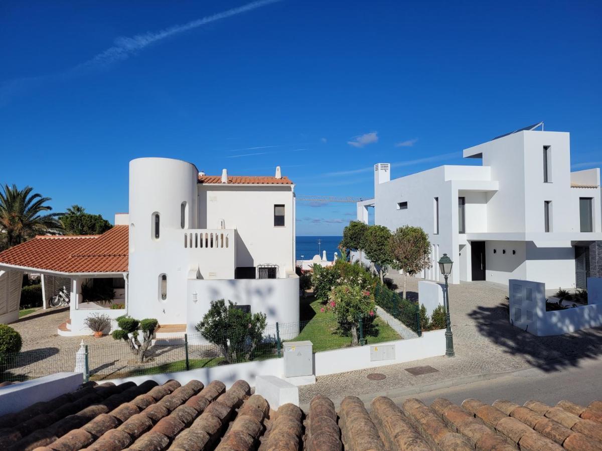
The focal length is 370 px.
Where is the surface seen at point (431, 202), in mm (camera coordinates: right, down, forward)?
(9086, -1628, 25500)

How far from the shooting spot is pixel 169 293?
48.8 ft

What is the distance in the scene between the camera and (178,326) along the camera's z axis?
14445 mm

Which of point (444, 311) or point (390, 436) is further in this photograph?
point (444, 311)

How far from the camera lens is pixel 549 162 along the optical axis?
2166cm

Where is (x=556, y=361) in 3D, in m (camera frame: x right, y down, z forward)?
(7.52, 4.00, 10.77)

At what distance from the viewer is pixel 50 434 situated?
367 centimetres

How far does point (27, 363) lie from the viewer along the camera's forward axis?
1158cm

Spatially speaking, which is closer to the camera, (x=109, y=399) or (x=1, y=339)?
(x=109, y=399)

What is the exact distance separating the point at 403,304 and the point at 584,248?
15.6 metres

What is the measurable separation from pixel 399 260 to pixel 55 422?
16.9 metres

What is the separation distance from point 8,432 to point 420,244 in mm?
17691

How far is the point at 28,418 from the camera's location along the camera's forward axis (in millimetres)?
4262

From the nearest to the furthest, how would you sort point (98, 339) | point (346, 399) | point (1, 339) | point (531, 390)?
point (346, 399), point (531, 390), point (1, 339), point (98, 339)

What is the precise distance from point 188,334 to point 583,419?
476 inches

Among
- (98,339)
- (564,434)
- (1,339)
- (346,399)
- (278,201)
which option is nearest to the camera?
(564,434)

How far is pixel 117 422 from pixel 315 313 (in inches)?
547

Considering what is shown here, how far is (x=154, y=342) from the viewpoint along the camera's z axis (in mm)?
13516

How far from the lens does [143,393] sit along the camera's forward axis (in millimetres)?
5617

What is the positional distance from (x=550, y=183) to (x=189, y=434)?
24.4 meters

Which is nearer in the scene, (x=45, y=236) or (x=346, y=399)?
(x=346, y=399)

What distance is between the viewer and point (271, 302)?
13.7 m

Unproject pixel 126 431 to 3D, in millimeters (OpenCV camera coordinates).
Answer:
(-1809, 2137, 3781)
